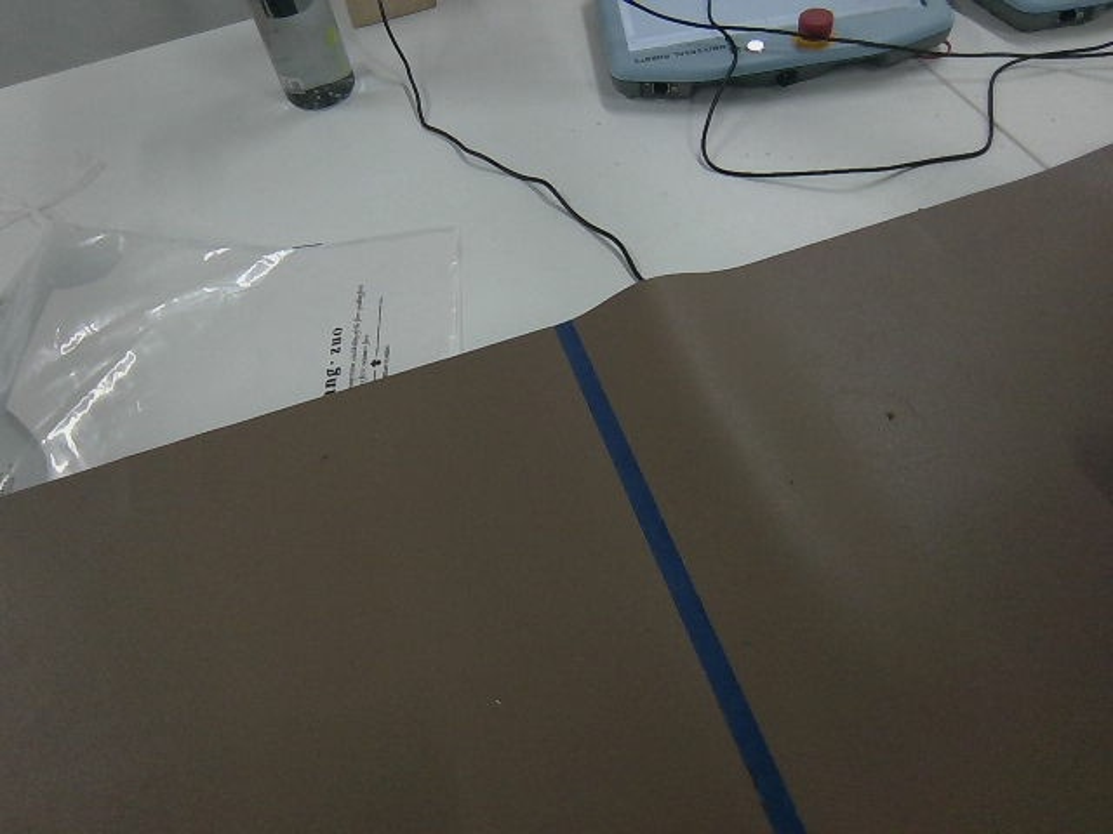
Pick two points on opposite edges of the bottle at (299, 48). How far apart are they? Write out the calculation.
Real size: about 6.6 cm
Edges: (271, 60), (337, 34)
Size in pixels = sqrt((337 - 271)^2 + (60 - 34)^2) = 71 px
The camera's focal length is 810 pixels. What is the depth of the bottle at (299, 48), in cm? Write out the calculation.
Distance from the camera = focal length * real size / size in pixels = 810 * 6.6 / 71 = 75.3 cm
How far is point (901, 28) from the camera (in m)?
0.681
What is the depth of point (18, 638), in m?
0.352
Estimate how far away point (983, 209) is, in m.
0.438
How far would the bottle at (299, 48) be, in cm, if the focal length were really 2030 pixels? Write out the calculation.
Distance from the camera = focal length * real size / size in pixels = 2030 * 6.6 / 71 = 188.7 cm
